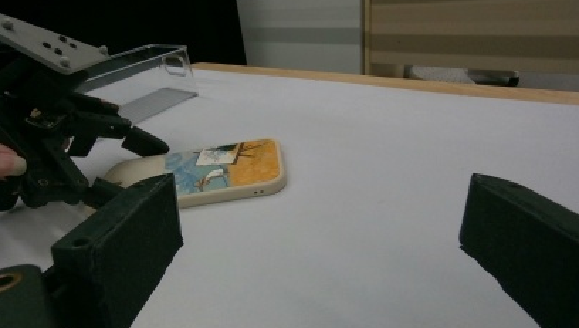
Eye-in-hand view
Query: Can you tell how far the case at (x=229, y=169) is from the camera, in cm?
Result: approx. 27.0 cm
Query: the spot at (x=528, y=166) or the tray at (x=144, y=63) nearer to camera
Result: the spot at (x=528, y=166)
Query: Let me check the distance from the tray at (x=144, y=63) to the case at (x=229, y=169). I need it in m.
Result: approx. 0.245 m
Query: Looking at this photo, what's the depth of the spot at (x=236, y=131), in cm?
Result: approx. 36.1 cm
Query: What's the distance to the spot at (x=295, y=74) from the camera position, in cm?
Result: approx. 58.0 cm
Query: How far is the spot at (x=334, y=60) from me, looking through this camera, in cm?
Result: approx. 157.7 cm
